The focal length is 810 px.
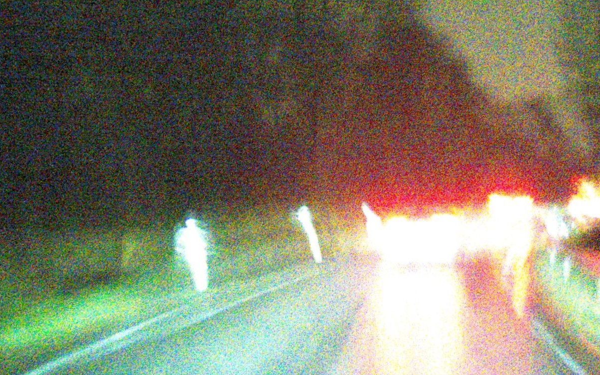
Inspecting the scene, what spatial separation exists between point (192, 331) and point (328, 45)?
33010 mm

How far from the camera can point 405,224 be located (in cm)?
1839

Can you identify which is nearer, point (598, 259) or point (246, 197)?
point (598, 259)

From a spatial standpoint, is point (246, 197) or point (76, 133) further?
point (246, 197)

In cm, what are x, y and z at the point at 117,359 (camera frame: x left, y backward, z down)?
(174, -783, 157)

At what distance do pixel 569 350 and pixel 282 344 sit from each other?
308 centimetres

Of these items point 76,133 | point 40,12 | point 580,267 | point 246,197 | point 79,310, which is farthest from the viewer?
point 246,197

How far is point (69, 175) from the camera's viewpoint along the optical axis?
785 inches

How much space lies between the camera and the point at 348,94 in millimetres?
40663

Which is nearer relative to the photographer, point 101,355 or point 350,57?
point 101,355

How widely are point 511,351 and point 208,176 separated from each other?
2001 centimetres

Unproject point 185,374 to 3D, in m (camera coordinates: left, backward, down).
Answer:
(1.01, -7.19, 1.57)

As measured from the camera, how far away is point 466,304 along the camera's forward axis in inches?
474

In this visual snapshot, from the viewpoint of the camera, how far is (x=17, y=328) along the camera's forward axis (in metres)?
9.38

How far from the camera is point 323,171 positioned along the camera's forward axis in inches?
1619

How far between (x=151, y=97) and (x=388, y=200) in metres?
23.5

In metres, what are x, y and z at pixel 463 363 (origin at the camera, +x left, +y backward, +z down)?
(-1.59, -7.80, 1.64)

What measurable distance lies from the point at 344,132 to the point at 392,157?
334 inches

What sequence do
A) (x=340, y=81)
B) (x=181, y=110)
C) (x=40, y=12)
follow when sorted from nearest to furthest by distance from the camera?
(x=40, y=12)
(x=181, y=110)
(x=340, y=81)

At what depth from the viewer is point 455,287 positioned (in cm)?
1459

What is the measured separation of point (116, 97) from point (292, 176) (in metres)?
12.4

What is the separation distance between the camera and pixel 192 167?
2684 centimetres

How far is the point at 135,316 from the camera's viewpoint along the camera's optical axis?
10.7 metres
